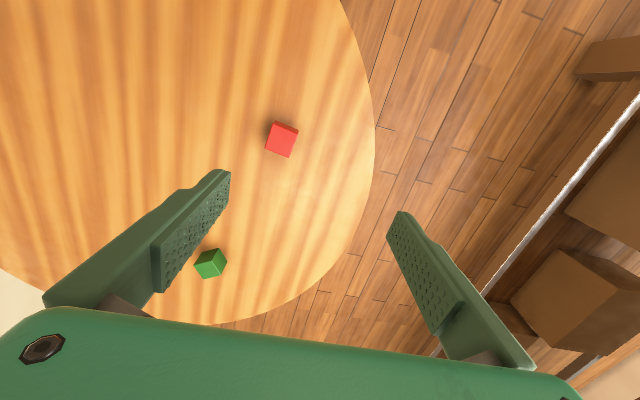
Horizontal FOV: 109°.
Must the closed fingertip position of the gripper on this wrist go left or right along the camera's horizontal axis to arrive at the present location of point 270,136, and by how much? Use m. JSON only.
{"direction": "left", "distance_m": 0.073}

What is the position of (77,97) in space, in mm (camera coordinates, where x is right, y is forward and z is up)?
(-378, 359, 160)

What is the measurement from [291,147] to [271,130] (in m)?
0.04

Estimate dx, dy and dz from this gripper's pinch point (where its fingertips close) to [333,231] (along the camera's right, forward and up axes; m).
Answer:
(0.032, 0.339, -0.062)

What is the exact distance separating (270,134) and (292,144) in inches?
1.43

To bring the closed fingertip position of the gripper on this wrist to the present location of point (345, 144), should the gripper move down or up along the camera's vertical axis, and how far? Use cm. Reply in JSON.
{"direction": "up", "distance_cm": 10.2}

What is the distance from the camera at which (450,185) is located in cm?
111.4

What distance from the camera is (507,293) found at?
4.800 feet

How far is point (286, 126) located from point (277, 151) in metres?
0.04

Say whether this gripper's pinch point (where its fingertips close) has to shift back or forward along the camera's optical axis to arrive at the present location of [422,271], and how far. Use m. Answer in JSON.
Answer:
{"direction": "back", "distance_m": 0.036}

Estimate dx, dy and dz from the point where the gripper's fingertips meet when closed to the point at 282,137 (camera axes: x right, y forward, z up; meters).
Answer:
(-0.055, 0.211, 0.101)

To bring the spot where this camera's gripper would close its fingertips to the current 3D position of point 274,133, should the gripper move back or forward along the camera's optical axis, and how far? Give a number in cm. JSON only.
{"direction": "forward", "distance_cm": 20.8}

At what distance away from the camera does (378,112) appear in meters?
0.96

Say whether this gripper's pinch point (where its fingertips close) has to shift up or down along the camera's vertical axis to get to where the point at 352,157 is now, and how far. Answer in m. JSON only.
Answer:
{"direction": "up", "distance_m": 0.081}

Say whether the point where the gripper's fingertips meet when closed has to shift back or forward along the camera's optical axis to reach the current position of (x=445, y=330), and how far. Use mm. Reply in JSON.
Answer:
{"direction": "back", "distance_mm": 53}

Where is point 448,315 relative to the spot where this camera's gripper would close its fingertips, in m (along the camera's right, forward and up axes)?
(0.054, -0.056, -0.041)

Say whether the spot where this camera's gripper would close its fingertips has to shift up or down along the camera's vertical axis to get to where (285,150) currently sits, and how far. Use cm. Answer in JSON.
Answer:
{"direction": "up", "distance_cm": 8.3}

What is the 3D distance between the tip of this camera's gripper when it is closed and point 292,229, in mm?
343

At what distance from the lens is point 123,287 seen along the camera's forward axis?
64mm

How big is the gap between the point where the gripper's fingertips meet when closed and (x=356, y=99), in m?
0.29
